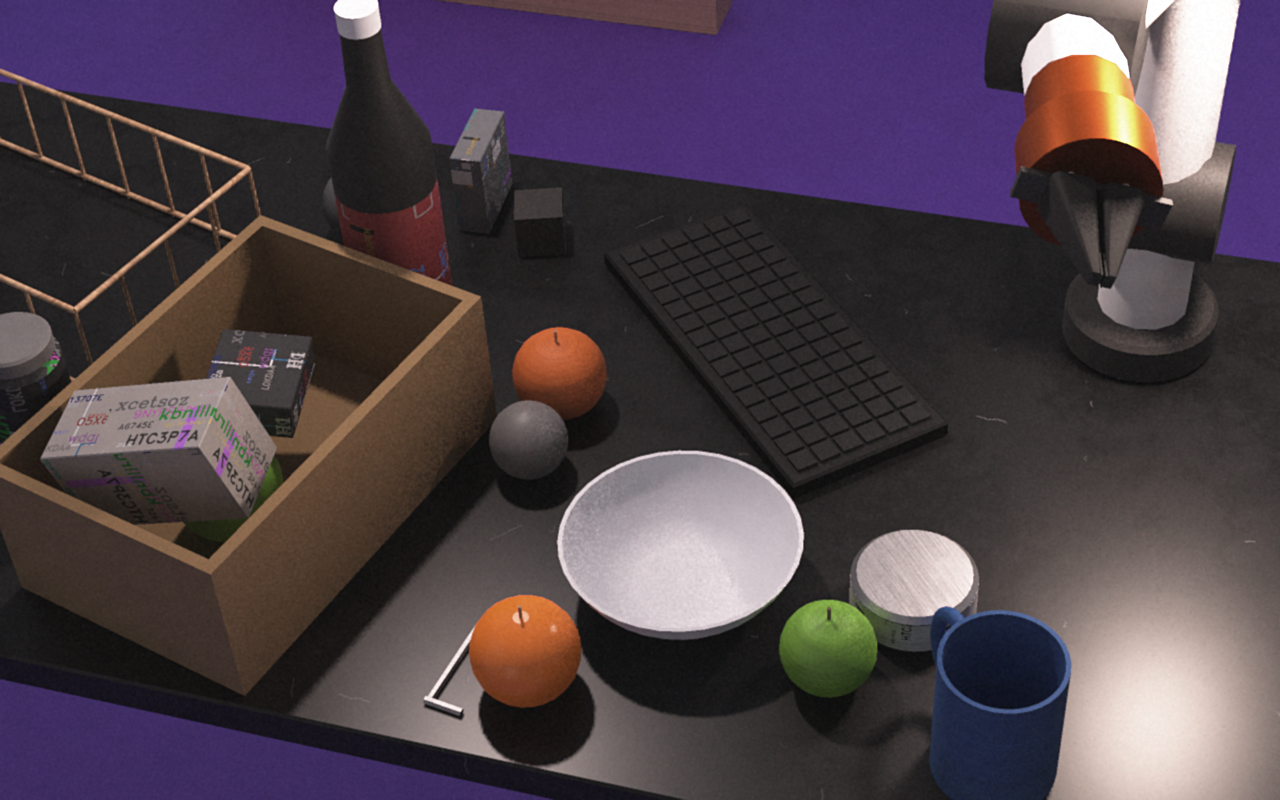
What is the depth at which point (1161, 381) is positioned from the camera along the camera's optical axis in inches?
62.21

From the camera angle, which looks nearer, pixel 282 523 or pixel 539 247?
pixel 282 523

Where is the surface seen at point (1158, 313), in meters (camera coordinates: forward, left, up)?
(1.560, -0.381, 0.064)

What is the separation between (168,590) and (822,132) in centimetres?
209.6

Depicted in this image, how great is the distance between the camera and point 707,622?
4.674ft

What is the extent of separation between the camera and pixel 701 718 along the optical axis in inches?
54.03

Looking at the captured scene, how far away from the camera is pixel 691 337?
5.302 ft

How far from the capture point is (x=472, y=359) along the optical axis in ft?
4.997

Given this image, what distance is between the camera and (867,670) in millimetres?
1356

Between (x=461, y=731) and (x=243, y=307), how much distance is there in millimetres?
399

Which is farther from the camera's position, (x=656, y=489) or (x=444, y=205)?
(x=444, y=205)

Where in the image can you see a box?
[162, 451]

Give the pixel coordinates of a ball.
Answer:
[528, 440]

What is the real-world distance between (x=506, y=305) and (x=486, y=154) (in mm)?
128

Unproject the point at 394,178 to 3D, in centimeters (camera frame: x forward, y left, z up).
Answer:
(151.1, 17.5, 15.8)

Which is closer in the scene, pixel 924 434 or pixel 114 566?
pixel 114 566

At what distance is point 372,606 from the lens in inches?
57.34

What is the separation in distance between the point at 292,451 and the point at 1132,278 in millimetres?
628

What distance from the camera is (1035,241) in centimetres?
170.5
